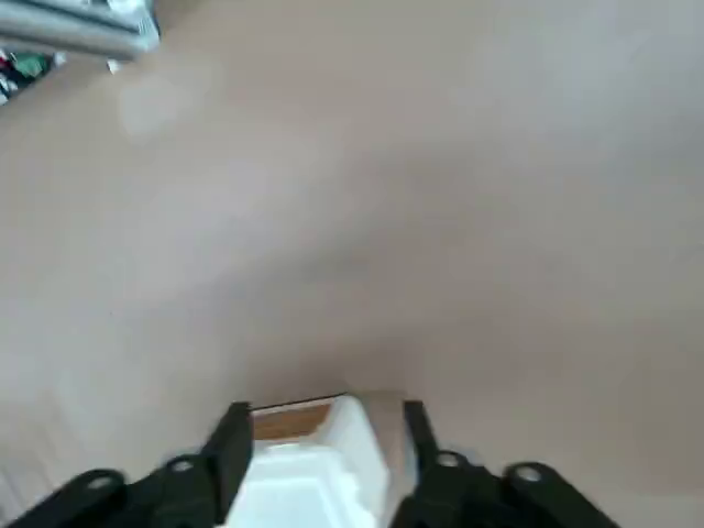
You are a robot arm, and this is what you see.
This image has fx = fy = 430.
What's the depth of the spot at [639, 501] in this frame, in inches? ~18.5 in.
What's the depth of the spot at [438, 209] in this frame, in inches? ~17.1 in.
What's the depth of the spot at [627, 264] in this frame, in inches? ~15.8 in.
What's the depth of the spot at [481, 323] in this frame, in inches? ~18.1 in.
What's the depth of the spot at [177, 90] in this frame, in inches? ~18.5 in.
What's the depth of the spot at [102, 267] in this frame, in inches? ~22.7 in.
